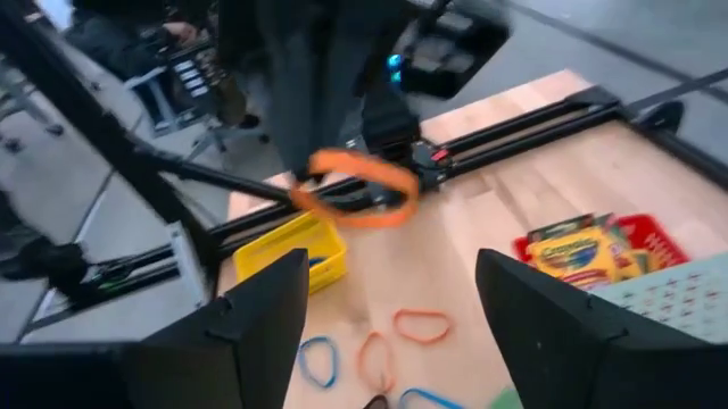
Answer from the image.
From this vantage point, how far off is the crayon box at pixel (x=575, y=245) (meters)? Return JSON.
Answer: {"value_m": 0.395}
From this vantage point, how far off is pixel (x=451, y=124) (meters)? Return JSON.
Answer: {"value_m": 0.734}
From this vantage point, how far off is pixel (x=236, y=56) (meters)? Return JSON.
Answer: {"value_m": 0.154}
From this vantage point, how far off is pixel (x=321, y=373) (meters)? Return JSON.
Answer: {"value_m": 0.448}
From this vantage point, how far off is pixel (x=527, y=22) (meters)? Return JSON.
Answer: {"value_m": 2.881}
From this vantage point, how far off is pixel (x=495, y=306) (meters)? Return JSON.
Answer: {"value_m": 0.094}
